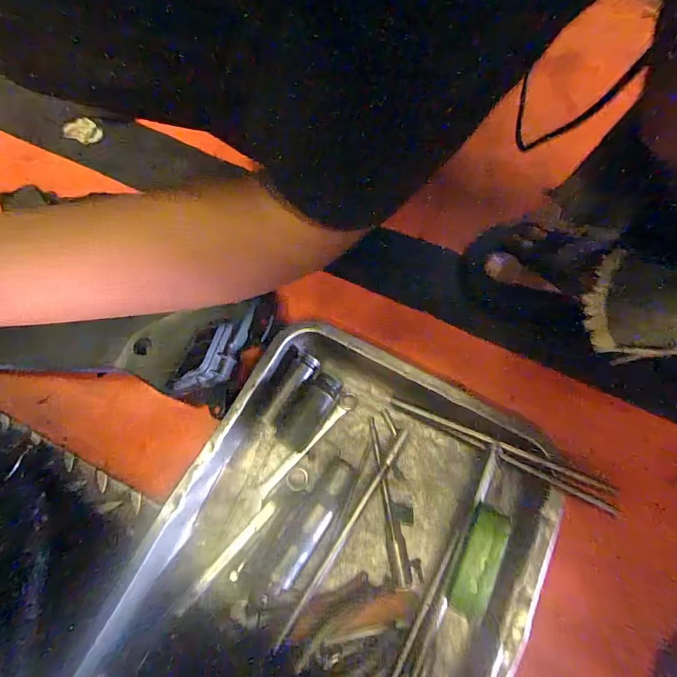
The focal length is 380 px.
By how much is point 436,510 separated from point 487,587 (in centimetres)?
9.5

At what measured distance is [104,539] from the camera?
1.167 feet

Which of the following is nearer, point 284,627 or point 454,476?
point 284,627

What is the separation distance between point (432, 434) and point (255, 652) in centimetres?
24.0

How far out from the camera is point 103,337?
1.231 feet

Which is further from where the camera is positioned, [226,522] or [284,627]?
[226,522]

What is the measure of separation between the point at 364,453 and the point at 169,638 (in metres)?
0.23

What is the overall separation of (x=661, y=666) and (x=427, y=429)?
263 millimetres

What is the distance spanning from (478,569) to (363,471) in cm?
12.9

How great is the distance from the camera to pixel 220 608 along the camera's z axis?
33.3 cm

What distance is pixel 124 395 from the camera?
41.2cm

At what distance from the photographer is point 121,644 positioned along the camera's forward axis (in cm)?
32.2

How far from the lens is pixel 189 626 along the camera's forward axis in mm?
328

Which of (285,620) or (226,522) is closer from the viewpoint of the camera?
(285,620)

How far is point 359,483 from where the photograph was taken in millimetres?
371

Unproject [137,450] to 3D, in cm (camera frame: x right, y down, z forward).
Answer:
(-20.8, 11.7, 39.7)

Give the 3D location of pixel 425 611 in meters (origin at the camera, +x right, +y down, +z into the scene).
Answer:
(0.072, 0.226, 0.316)

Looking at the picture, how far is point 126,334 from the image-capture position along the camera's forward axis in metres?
0.38

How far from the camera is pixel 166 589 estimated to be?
1.107 ft

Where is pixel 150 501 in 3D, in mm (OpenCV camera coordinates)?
(-188, 163, 382)

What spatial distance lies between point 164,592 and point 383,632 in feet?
0.64
